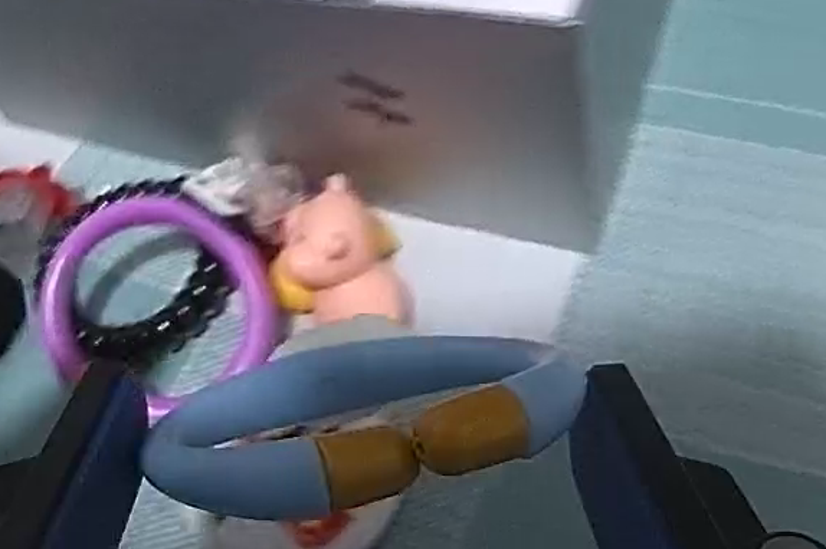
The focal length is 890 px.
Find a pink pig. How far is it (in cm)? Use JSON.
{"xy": [328, 270], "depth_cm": 17.3}
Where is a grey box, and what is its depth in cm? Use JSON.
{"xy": [472, 95], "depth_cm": 15.7}
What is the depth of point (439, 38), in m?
0.150
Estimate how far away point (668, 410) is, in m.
0.153
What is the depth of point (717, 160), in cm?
18.7
